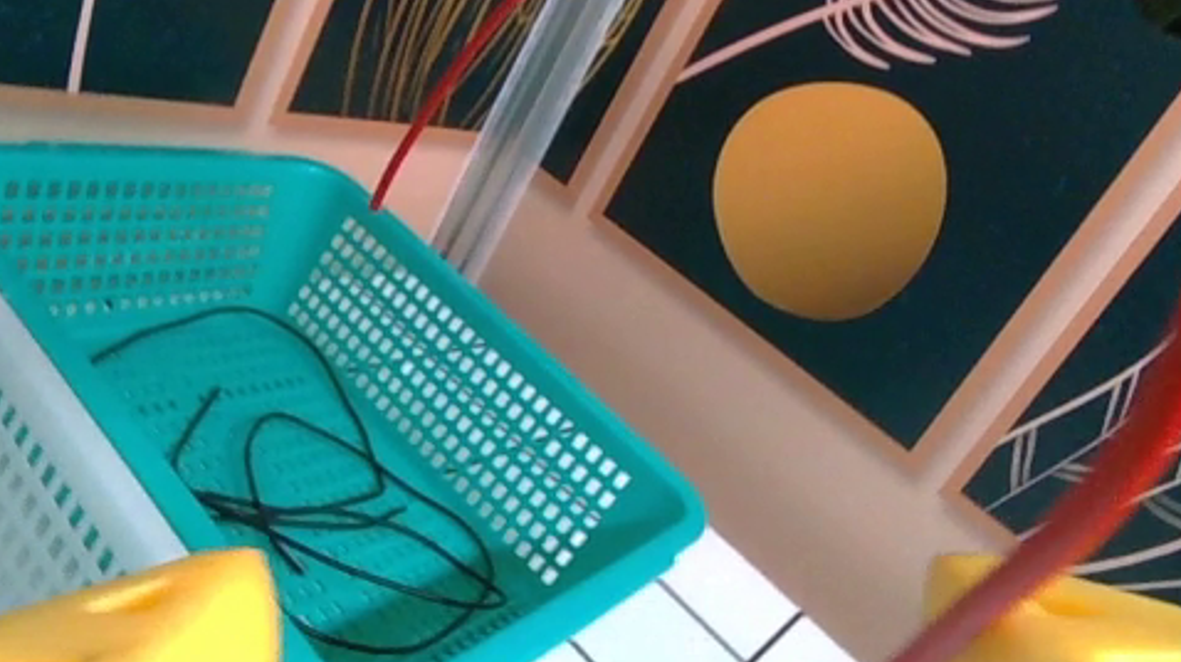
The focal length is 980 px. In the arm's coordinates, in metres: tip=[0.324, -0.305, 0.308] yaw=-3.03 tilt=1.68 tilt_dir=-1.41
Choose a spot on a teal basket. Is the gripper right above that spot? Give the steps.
Teal basket: at (611, 500)
Where the gripper would land: below the picture
Gap right in the picture ≈ 0.123 m
Gap up in the picture ≈ 0.373 m
Picture right, in the arm's axes = (cos(yaw), sin(yaw)) = (cos(-3.03), sin(-3.03)) = (-0.994, -0.111)
Picture up, in the arm's axes = (-sin(yaw), cos(yaw)) = (0.111, -0.994)
Move = gap right × picture right + gap up × picture up = 0.123 × (-0.994, -0.111) + 0.373 × (0.111, -0.994) = (-0.081, -0.384) m
Target = tip + move = (0.324, -0.305) + (-0.081, -0.384) = (0.243, -0.689) m
Length of the move = √((-0.081)² + (-0.384)²) = 0.392 m
Lined up (within 0.02 m)? 0.392 ≥ 0.02, so no
